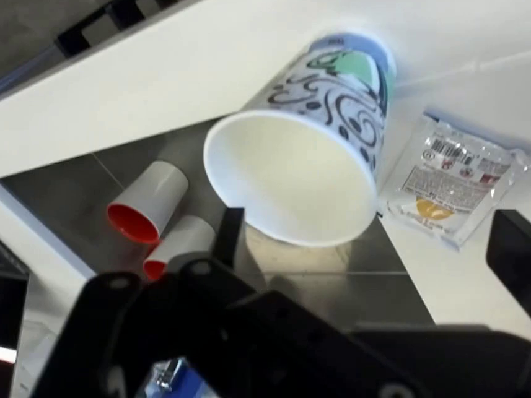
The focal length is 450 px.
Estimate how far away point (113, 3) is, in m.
0.460
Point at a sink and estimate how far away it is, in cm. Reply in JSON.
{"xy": [377, 290], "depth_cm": 71.1}
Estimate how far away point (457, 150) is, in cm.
29.2
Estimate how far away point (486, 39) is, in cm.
24.5
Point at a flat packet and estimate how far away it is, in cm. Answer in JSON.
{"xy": [450, 182], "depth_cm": 30.9}
